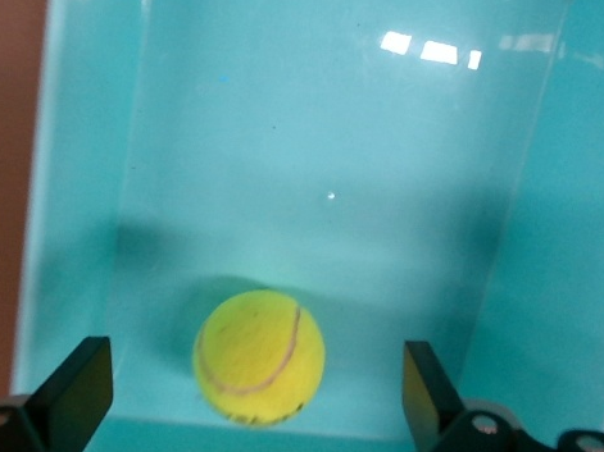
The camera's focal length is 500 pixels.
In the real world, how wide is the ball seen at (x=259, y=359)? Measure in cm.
The ball seen at (x=259, y=359): about 6.1 cm.
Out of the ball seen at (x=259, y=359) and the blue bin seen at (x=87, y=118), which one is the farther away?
I think the ball.
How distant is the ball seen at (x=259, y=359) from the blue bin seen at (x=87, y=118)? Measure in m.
Best guess: 0.126 m.
